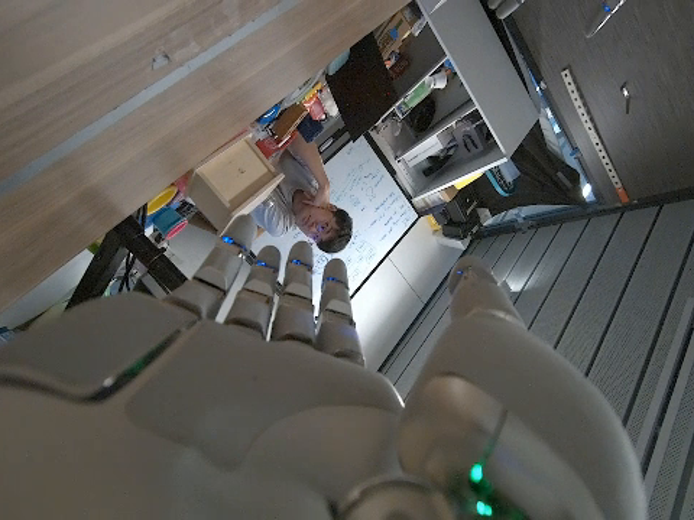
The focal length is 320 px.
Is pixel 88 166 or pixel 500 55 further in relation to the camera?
pixel 500 55

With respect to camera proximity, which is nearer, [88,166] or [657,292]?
[88,166]

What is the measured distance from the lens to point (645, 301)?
1.554 metres

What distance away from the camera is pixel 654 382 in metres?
1.284

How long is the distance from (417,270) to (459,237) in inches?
17.49

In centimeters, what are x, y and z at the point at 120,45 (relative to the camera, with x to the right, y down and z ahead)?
(-15.5, -13.6, 23.1)

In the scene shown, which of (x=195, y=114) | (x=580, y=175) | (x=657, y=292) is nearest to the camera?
(x=195, y=114)

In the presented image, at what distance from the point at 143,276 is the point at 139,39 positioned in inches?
21.91

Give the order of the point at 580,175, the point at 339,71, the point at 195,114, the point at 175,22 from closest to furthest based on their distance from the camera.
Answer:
the point at 175,22, the point at 195,114, the point at 339,71, the point at 580,175

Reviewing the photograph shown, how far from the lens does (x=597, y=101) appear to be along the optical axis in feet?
6.434

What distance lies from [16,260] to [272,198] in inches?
42.56

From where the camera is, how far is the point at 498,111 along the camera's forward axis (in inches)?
76.08

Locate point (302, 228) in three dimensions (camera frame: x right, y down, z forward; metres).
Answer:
(-0.200, -0.131, 1.485)

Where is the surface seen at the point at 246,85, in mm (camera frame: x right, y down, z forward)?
(-135, -218, 446)

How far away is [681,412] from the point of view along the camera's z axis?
1155 mm

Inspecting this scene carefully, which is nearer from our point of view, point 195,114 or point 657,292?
point 195,114

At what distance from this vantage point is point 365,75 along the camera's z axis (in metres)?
0.892

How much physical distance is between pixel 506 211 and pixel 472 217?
276 millimetres

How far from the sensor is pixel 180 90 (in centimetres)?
33.2

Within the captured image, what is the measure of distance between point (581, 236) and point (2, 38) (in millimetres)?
2723

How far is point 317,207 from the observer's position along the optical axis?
1436 mm

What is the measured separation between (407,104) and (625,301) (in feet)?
5.784

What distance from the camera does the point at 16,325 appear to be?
0.745 metres
